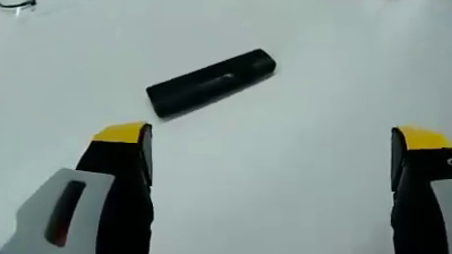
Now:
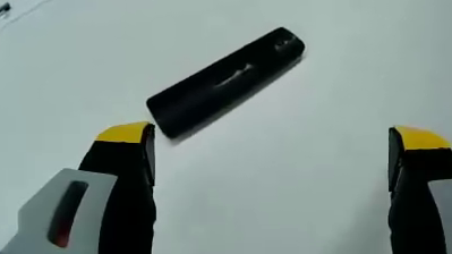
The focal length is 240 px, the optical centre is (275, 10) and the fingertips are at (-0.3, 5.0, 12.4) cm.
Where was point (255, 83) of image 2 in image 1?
[232, 87]
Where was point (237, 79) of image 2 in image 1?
[218, 82]
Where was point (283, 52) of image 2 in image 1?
[258, 68]
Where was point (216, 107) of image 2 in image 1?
[200, 100]
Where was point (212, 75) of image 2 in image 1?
[200, 76]
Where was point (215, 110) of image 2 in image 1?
[199, 102]
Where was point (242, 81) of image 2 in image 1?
[222, 84]
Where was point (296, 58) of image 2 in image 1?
[268, 73]
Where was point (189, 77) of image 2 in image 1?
[182, 76]
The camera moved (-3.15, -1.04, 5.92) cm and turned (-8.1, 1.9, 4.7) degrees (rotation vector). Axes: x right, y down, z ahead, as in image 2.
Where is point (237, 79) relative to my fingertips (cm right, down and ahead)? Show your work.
In image 1: (218, 82)
Lens distortion: too large to triangulate
Estimated depth ≈ 19.0 cm
Right of the camera ≈ -3.1 cm
Down from the camera ≈ 5.6 cm
From the fingertips = (right, down, depth) - fingertips = (-3.1, 5.6, 19.0) - (-0.3, 5.0, 12.4) = (-2.8, 0.6, 6.6) cm
Between the fingers? no
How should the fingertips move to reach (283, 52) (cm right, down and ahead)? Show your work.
In image 1: (258, 68)
Lens distortion: small
Corrected for the turn = (258, 68) rotated by (8.1, -1.9, -4.7) degrees = (254, 35)
Parallax in x = 254 - 283 = -29 px
Pixels from centre = 254 - 275 = -21 px
Depth = (focal length · move right - pixels from centre · move ahead) / parallax = (240 · (-3.15) - (-21) · 5.92) / (-29) = (-756 - (-124.32)) / (-29) = -631.68 / (-29) = 21.8 cm
Right of the camera = (x - centre x) · depth / focal length = (283 - 275) · 21.8 / 240 = 0.7 cm
Down from the camera = (y - centre y) · depth / focal length = (52 - 10) · 21.8 / 240 = 3.8 cm
From the fingertips = (right, down, depth) - fingertips = (0.7, 3.8, 21.8) - (-0.3, 5.0, 12.4) = (1.0, -1.2, 9.4) cm
Between the fingers? no
